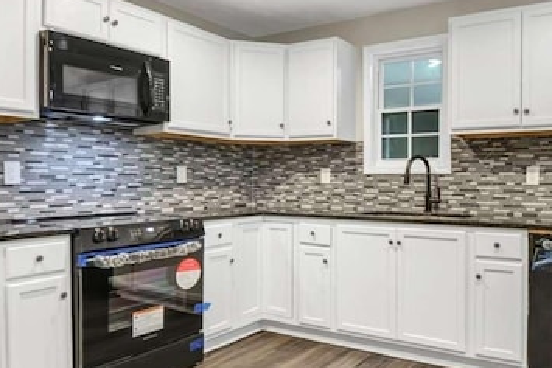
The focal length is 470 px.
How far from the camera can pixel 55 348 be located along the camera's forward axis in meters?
2.45

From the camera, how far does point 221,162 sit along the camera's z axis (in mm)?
4134

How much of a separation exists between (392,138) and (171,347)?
2.15m

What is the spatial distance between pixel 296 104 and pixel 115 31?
4.43ft

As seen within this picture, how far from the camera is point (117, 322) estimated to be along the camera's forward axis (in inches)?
103

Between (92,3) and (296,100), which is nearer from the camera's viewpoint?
(92,3)

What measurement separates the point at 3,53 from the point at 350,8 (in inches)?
87.7

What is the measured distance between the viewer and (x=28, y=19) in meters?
2.65

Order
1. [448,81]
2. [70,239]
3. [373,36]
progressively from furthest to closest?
[373,36]
[448,81]
[70,239]

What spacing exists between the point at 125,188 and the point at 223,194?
0.92 metres

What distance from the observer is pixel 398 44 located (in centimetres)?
352

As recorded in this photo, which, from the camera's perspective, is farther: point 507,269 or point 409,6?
point 409,6

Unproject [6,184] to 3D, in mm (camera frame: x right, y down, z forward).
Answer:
(-1419, 1, 2842)

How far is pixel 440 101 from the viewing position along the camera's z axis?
3.38m

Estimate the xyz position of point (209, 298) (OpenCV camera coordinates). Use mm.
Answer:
(-408, 744, 3169)

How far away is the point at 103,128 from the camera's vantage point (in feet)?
10.8

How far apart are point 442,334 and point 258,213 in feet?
5.09

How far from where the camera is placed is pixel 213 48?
3.62 meters

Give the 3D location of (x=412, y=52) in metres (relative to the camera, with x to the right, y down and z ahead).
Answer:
(1.05, -1.00, 3.48)

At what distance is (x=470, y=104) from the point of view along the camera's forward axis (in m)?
2.88

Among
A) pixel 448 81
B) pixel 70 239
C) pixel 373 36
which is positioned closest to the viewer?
pixel 70 239

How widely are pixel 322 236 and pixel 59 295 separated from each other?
1.58 metres

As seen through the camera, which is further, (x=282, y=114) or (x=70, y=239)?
(x=282, y=114)
